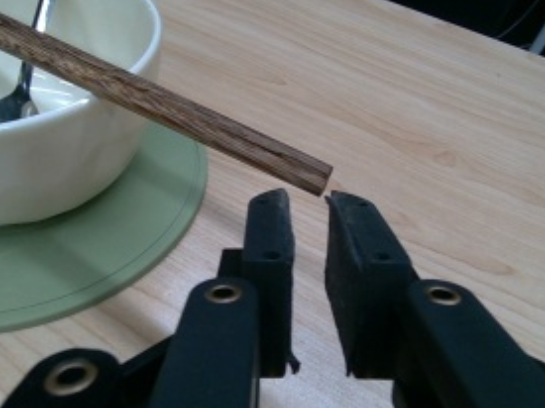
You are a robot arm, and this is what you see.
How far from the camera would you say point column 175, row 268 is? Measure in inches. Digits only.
6.6
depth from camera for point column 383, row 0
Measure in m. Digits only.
0.371
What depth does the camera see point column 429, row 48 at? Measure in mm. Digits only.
324
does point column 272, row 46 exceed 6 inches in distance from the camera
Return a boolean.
true
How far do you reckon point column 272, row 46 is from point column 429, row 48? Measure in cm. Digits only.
12.1
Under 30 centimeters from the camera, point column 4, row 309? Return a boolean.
true
